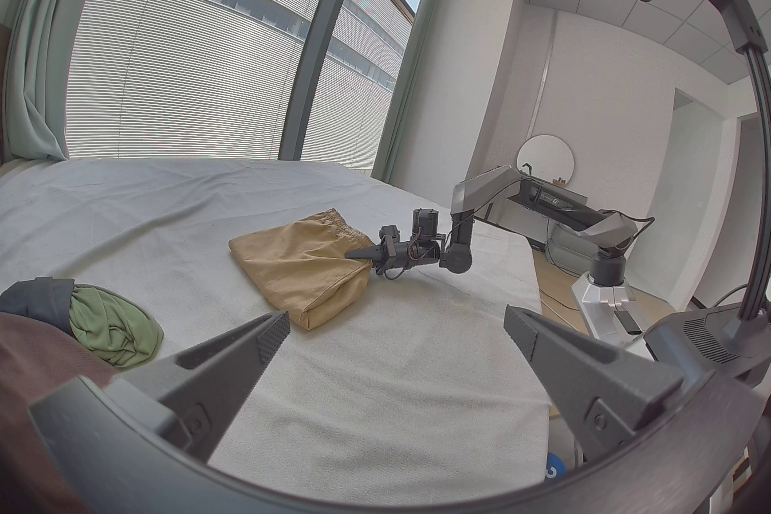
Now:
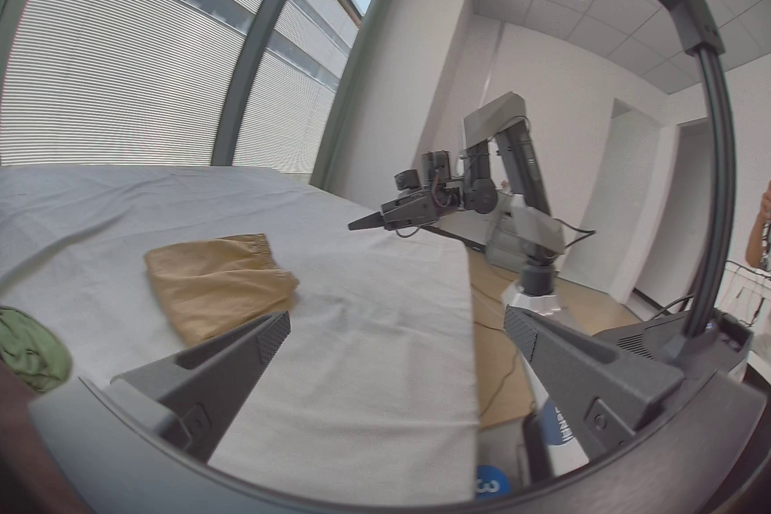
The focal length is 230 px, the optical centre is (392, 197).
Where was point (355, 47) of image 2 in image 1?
[410, 44]
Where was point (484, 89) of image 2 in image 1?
[542, 80]
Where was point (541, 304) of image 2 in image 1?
[612, 295]
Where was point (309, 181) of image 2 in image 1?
[371, 175]
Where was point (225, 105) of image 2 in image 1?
[291, 104]
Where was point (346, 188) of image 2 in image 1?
[406, 182]
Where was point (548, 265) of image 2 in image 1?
[619, 257]
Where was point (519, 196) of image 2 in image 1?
moved
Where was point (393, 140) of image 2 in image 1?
[453, 135]
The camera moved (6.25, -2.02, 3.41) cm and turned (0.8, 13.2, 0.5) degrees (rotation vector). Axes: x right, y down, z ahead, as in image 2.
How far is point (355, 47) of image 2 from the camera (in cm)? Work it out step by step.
Same point in image 1: (410, 44)
Lens distortion: too large to triangulate
Estimated depth ≈ 195.8 cm
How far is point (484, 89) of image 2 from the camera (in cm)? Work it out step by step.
Same point in image 1: (542, 80)
Lens distortion: too large to triangulate
Estimated depth ≈ 256.6 cm
